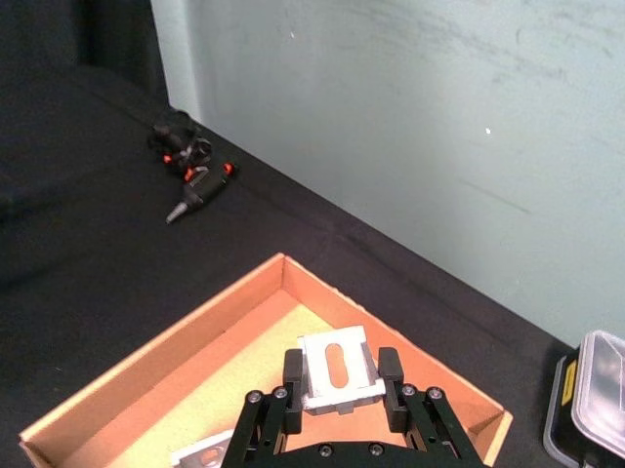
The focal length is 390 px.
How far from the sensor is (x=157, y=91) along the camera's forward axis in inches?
35.77

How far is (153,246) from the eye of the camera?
1.196 feet

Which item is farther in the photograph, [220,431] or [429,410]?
[220,431]

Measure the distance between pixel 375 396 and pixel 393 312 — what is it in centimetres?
19.9

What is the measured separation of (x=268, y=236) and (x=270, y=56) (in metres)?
0.538

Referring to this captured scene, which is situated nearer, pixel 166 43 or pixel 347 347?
pixel 347 347

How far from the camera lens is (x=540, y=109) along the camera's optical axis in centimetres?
50.2

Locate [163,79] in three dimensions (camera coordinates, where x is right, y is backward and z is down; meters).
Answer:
(-0.351, -0.906, -0.369)

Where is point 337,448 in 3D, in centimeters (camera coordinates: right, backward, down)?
(0.7, -10.2, 5.7)

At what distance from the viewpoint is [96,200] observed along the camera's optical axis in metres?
0.403

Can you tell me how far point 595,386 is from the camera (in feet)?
0.824

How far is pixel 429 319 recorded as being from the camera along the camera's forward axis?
13.35 inches

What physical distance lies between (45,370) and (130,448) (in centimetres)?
8.8

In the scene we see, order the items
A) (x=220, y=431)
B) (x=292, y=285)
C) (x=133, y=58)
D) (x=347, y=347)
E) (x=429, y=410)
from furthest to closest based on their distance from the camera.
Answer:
(x=133, y=58)
(x=292, y=285)
(x=220, y=431)
(x=347, y=347)
(x=429, y=410)

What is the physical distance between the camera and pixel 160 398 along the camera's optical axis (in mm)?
258

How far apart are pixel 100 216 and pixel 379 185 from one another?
50.4cm

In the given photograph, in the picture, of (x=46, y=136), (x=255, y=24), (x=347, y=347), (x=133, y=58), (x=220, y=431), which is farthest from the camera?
(x=133, y=58)

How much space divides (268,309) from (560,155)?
44.7cm

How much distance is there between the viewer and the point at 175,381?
0.268m

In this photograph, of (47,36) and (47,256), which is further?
(47,36)

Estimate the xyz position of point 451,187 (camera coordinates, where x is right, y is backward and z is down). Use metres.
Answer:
(0.233, -0.641, -0.079)

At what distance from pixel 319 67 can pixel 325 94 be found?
4.8 centimetres

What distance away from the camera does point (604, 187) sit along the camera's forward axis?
493mm
